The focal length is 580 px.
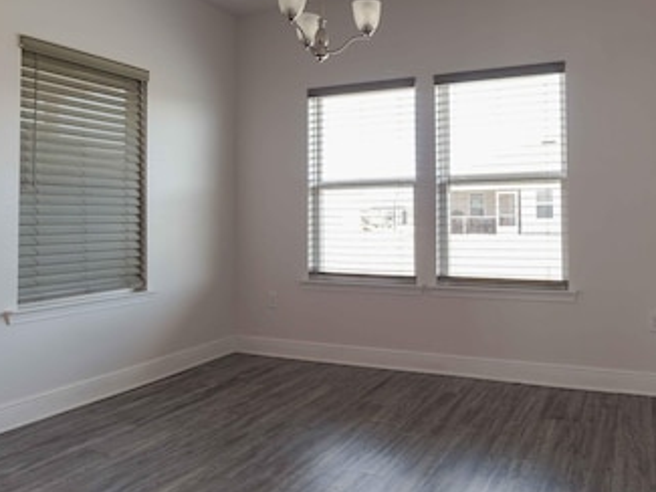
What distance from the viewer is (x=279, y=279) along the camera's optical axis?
477cm

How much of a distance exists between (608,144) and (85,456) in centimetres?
339

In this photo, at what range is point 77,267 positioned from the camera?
380 cm

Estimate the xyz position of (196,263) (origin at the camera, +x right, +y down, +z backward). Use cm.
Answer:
(-98, 12, -461)

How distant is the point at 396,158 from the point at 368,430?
199 centimetres

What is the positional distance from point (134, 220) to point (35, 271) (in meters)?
0.76

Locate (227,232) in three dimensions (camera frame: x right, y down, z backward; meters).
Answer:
(-0.80, -0.12, -4.88)

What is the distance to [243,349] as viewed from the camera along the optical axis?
4966mm

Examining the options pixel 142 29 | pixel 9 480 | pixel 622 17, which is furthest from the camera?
pixel 142 29

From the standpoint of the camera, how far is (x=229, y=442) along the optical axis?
3.05 metres

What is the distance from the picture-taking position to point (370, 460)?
276 cm

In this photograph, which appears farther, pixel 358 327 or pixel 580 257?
pixel 358 327

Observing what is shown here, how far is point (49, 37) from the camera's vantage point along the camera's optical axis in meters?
3.48

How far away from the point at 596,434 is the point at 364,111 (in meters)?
2.70

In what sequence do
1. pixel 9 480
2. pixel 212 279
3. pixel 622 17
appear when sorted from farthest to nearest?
pixel 212 279
pixel 622 17
pixel 9 480

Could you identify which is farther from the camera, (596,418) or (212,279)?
(212,279)

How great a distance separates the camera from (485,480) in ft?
8.17

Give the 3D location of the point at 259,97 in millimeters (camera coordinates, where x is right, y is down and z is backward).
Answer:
(-548, -1232, -4780)

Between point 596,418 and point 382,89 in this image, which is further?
point 382,89

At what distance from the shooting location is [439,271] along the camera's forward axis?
4.10 meters

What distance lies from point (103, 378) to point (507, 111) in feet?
10.4

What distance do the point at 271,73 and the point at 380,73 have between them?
99cm

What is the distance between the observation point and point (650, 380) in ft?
11.3
